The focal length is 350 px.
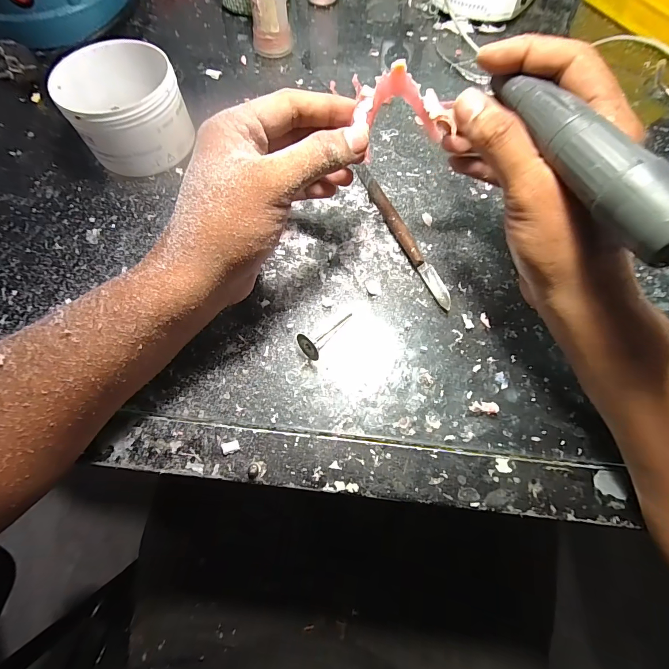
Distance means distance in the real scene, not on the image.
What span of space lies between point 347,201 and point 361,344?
13.3 centimetres

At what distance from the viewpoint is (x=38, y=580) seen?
0.842 meters

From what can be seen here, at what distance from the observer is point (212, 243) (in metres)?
0.176

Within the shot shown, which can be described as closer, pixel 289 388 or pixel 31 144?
pixel 289 388

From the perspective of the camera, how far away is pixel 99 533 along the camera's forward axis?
93.1 centimetres

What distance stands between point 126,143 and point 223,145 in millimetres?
155

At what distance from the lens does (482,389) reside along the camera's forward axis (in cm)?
23.6

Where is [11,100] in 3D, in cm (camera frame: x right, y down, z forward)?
(-32.4, -23.5, 34.9)

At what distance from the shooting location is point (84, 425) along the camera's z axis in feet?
0.624

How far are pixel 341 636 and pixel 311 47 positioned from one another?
626 millimetres

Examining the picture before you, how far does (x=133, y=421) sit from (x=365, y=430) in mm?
153

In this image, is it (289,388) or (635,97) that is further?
(635,97)

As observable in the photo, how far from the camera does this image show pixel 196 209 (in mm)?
177

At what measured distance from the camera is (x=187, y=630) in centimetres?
34.4

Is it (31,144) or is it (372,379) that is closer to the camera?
(372,379)

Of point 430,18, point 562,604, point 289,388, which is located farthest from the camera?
point 562,604

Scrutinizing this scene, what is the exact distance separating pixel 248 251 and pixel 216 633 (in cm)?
38.1

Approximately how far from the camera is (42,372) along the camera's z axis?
6.69 inches

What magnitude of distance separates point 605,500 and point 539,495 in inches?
1.54

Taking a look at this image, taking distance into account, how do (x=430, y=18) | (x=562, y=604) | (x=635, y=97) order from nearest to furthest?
(x=635, y=97)
(x=430, y=18)
(x=562, y=604)

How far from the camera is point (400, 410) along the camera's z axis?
0.759 ft

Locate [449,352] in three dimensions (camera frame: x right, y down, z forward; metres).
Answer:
(0.082, 0.012, 0.247)

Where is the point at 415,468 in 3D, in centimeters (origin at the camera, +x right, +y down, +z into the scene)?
(5.1, 8.4, 21.8)
